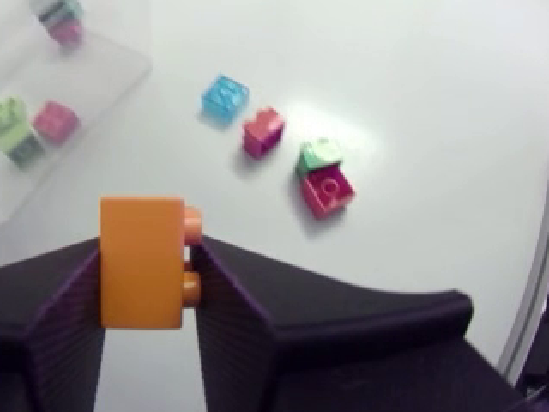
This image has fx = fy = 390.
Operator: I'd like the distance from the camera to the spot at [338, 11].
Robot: 418 mm
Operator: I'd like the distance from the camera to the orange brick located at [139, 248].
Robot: 89 mm
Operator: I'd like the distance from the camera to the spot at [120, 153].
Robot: 319 mm
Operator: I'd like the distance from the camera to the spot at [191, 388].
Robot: 258 mm
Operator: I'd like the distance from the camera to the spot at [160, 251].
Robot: 90 mm
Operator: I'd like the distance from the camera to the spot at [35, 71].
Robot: 211 mm
